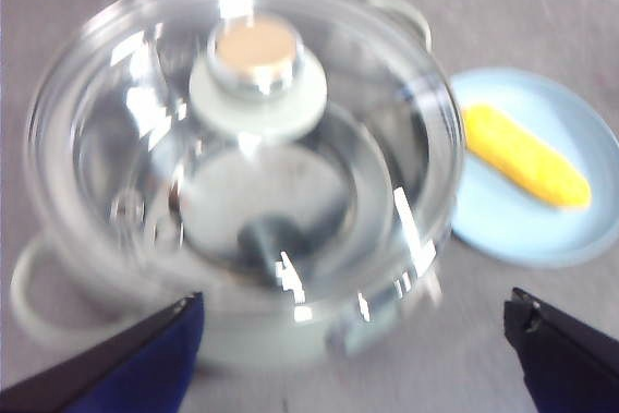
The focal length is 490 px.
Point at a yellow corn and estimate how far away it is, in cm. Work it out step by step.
Pixel: (497, 140)
Endpoints: (510, 179), (538, 139)
Span in the image = sqrt((538 - 510)**2 + (179 - 139)**2) = 49 px
True span ~ 4.3 cm
Distance from the camera = focal length * true span / span in the image = 490 * 4.3 / 49 = 43.0 cm
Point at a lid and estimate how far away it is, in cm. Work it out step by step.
Pixel: (245, 140)
Endpoints: (33, 113), (458, 171)
Span in the image = sqrt((458 - 33)**2 + (171 - 113)**2) = 429 px
True span ~ 23.9 cm
Distance from the camera = focal length * true span / span in the image = 490 * 23.9 / 429 = 27.3 cm
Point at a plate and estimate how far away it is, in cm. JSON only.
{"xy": [499, 219], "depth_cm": 43.1}
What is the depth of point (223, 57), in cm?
23.7
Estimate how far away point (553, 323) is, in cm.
9.1
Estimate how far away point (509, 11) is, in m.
0.55
